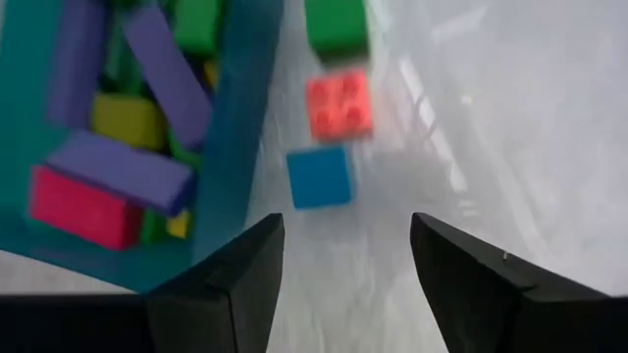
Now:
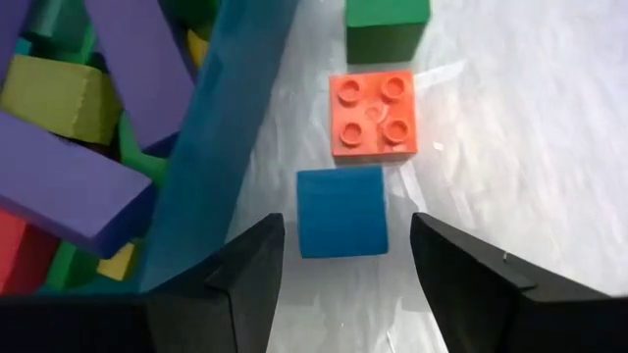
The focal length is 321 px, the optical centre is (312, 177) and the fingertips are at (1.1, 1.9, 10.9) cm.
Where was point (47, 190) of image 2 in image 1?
[133, 182]
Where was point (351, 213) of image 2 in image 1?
[324, 177]
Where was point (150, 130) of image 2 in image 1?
[189, 136]
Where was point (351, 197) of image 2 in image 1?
[323, 167]
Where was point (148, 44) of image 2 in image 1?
[178, 79]
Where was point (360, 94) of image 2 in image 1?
[327, 93]
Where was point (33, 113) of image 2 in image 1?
[114, 132]
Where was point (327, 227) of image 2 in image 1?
[310, 189]
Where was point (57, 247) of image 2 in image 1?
[143, 214]
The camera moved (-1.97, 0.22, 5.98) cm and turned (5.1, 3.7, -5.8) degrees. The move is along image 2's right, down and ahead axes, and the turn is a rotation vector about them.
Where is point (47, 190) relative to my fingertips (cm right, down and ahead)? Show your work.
In image 1: (133, 182)
Lens distortion: small
With the camera's turn undone = (133, 182) rotated by (-5.1, -3.7, 5.8) degrees = (103, 191)
Disparity in x = 103 - 47 = 56 px
Pixels from centre = 103 - 312 = -209 px
Depth = (focal length * move right - pixels from centre * move ahead) / disparity = (321 * (-1.97) - (-209) * 5.98) / 56 = (-632.37 - (-1249.82)) / 56 = 617.45 / 56 = 11.0 cm
Right of the camera = (x - centre x) * depth / focal length = (47 - 312) * 11.0 / 321 = -9.1 cm
Down from the camera = (y - centre y) * depth / focal length = (190 - 177) * 11.0 / 321 = 0.4 cm
Offset = (right, down, depth) - fingertips = (-9.1, 0.4, 11.0) - (1.1, 1.9, 10.9) = (-10.2, -1.5, 0.1) cm
Would closing now pinch that exact spot? no
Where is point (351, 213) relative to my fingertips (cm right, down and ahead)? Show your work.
In image 1: (324, 177)
Lens distortion: small
With the camera's turn undone = (324, 177) rotated by (-5.1, -3.7, 5.8) degrees = (302, 206)
Disparity in x = 302 - 351 = -49 px
Pixels from centre = 302 - 312 = -10 px
Depth = (focal length * move right - pixels from centre * move ahead) / disparity = (321 * (-1.97) - (-10) * 5.98) / (-49) = (-632.37 - (-59.8)) / (-49) = -572.57 / (-49) = 11.7 cm
Right of the camera = (x - centre x) * depth / focal length = (351 - 312) * 11.7 / 321 = 1.4 cm
Down from the camera = (y - centre y) * depth / focal length = (213 - 177) * 11.7 / 321 = 1.3 cm
Offset = (right, down, depth) - fingertips = (1.4, 1.3, 11.7) - (1.1, 1.9, 10.9) = (0.3, -0.6, 0.8) cm
Would closing now pinch that exact spot? maybe
